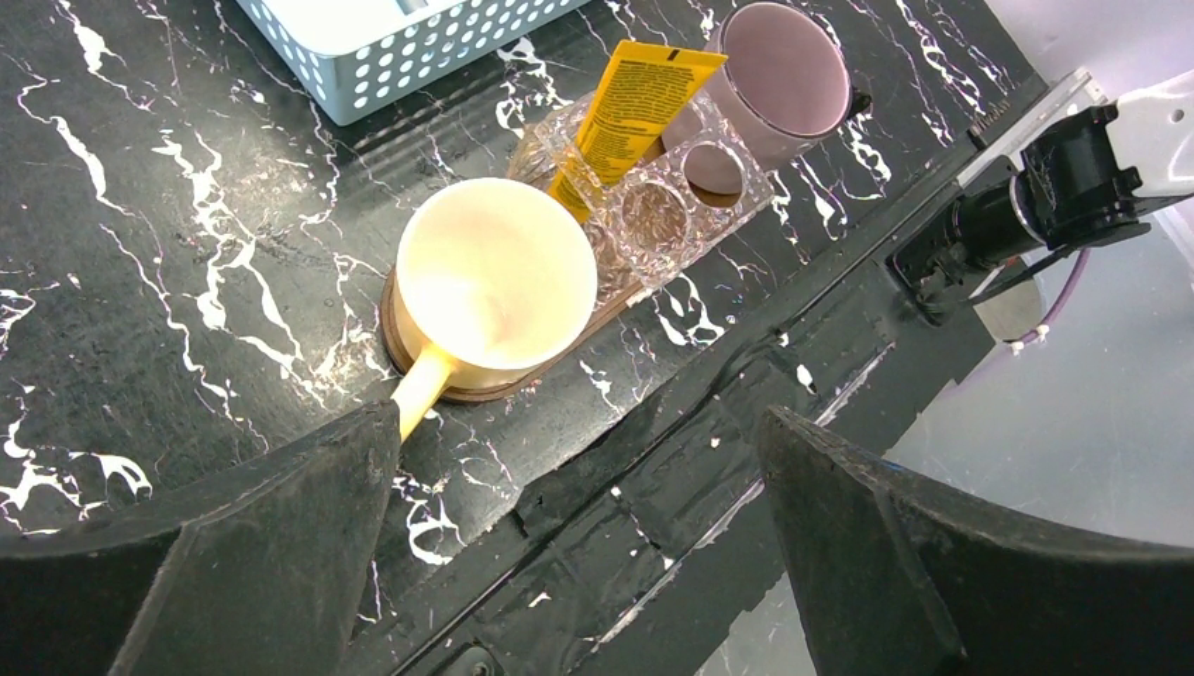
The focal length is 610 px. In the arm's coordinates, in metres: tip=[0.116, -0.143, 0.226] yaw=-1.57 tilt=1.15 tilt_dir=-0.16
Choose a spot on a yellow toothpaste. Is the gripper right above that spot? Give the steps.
Yellow toothpaste: at (656, 73)
Going straight down, the gripper lands at: (452, 462)
Error right in the picture ≈ 0.049 m
Error up in the picture ≈ 0.146 m
Picture right, in the arm's axes = (cos(yaw), sin(yaw)) = (cos(-1.57), sin(-1.57)) = (0.001, -1.000)
Picture up, in the arm's axes = (-sin(yaw), cos(yaw)) = (1.000, 0.001)
Move = error right × picture right + error up × picture up = 0.049 × (0.001, -1.000) + 0.146 × (1.000, 0.001) = (0.146, -0.049) m
Goal = tip + move = (0.116, -0.143) + (0.146, -0.049) = (0.262, -0.192) m
Length of the move = √(0.146² + (-0.049)²) = 0.154 m
Lined up (within 0.02 m)? 0.154 ≥ 0.02, so no
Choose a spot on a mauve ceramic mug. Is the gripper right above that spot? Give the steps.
Mauve ceramic mug: at (784, 97)
Going straight down, the gripper lands at: (452, 462)
Error right in the picture ≈ 0.188 m
Error up in the picture ≈ 0.233 m
Picture right, in the arm's axes = (cos(yaw), sin(yaw)) = (cos(-1.57), sin(-1.57)) = (0.001, -1.000)
Picture up, in the arm's axes = (-sin(yaw), cos(yaw)) = (1.000, 0.001)
Move = error right × picture right + error up × picture up = 0.188 × (0.001, -1.000) + 0.233 × (1.000, 0.001) = (0.233, -0.188) m
Goal = tip + move = (0.116, -0.143) + (0.233, -0.188) = (0.349, -0.331) m
Length of the move = √(0.233² + (-0.188)²) = 0.299 m
Lined up (within 0.02 m)? 0.299 ≥ 0.02, so no
